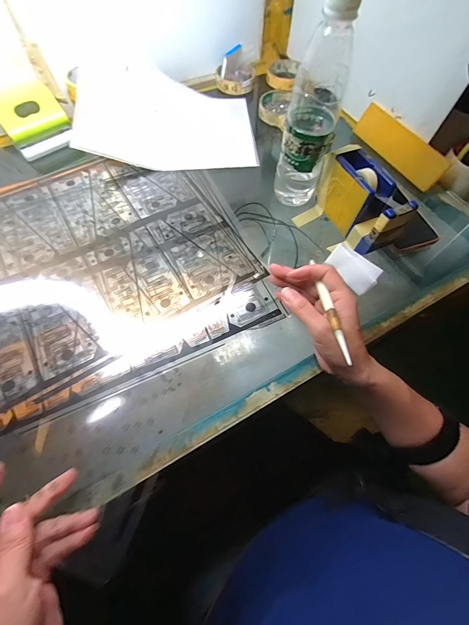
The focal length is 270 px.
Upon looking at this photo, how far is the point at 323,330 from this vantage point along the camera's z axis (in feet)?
0.875

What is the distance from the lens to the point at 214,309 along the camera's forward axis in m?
0.346

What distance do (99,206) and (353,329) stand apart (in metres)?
0.413

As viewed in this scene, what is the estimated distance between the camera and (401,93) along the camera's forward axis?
1.487 ft

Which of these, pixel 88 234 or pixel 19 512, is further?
pixel 88 234

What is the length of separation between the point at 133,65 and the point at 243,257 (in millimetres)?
427

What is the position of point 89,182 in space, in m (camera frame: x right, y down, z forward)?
(-0.242, -0.217, 0.451)

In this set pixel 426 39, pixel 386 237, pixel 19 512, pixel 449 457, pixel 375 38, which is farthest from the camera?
pixel 375 38

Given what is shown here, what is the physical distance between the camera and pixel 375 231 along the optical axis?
34.5 centimetres

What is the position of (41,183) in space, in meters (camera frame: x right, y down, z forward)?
(-0.321, -0.215, 0.447)

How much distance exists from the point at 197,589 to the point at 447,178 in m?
0.769

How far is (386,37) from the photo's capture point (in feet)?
1.420

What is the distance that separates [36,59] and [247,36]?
41.0 cm

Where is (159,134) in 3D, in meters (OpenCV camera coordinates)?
(-0.135, -0.321, 0.487)

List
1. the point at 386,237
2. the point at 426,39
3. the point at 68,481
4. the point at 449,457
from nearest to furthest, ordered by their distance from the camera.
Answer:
the point at 68,481 → the point at 449,457 → the point at 386,237 → the point at 426,39

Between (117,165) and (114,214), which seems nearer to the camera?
(114,214)

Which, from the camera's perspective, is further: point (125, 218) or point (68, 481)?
point (125, 218)

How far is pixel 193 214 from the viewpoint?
42.1 cm

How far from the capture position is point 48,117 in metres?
0.464

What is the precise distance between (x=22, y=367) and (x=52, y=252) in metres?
0.168

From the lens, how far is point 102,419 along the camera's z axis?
27.4 centimetres

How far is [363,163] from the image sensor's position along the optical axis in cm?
36.2

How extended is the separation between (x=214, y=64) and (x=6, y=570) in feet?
2.695
